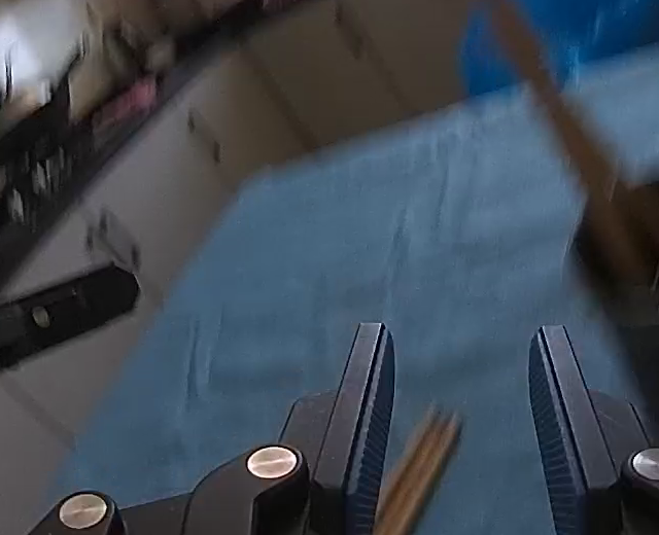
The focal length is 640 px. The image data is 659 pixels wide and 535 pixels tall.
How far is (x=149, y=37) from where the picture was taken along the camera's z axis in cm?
201.9

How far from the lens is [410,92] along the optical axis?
166.0 centimetres

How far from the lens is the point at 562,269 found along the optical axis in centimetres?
37.1

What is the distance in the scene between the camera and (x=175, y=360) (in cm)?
56.6

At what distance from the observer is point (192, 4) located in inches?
65.47

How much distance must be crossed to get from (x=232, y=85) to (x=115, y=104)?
344 mm

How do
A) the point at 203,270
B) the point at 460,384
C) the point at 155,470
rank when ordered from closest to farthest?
the point at 460,384 → the point at 155,470 → the point at 203,270

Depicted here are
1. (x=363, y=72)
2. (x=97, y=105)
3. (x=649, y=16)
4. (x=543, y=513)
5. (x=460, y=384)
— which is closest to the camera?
(x=543, y=513)

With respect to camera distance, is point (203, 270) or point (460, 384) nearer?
point (460, 384)

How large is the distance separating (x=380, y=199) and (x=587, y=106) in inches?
7.97

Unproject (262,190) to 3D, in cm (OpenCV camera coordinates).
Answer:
(-8.2, -9.0, 75.3)

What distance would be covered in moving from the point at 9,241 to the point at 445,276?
42.92 inches

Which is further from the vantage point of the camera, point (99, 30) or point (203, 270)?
point (99, 30)

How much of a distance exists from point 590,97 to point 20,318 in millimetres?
477

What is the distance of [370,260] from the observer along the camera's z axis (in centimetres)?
50.7

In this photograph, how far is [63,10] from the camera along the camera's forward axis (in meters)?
1.862

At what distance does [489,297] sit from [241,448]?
19.7 cm

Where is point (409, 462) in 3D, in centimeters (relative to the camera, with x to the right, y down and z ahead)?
(4.0, 10.6, 33.1)

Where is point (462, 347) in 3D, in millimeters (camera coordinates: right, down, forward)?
(79, 49, 374)

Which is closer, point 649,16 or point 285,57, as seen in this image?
point 649,16

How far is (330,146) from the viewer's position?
190.5cm

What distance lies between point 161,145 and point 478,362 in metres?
1.260

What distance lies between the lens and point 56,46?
6.032ft
